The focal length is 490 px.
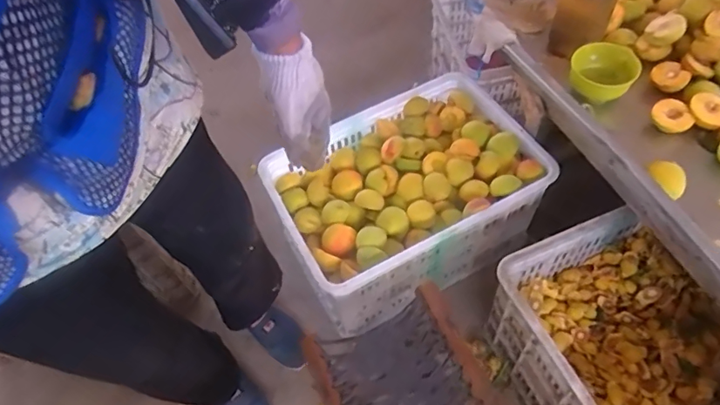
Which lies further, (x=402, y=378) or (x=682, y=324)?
(x=682, y=324)

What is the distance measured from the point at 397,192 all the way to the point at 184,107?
1.813 feet

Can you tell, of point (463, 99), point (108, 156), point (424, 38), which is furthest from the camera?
point (424, 38)

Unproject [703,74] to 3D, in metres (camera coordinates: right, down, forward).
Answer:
(0.602, -0.225, 0.875)

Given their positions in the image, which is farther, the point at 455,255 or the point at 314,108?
the point at 455,255

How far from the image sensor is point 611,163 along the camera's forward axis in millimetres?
802

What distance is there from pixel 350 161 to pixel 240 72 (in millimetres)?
359

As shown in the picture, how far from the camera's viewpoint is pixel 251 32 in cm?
45.1

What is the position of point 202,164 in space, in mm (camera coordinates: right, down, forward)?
(-203, -49, 629)

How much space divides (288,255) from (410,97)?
47.0 centimetres

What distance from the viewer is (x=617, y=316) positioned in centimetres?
94.0

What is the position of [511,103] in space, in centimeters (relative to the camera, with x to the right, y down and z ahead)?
(38.0, -25.0, 124.5)

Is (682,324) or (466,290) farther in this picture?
(466,290)

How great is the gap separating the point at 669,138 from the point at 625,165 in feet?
0.42

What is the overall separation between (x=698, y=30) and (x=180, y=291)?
114.6cm

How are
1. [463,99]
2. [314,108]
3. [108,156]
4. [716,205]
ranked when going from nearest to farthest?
1. [108,156]
2. [314,108]
3. [716,205]
4. [463,99]

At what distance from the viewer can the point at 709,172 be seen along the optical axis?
79.4cm

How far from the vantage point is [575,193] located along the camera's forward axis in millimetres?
1206

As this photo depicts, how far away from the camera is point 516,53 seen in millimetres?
913

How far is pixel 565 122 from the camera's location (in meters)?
0.87

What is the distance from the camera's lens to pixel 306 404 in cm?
101.7

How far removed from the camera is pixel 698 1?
2.958ft

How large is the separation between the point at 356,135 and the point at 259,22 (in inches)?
26.41
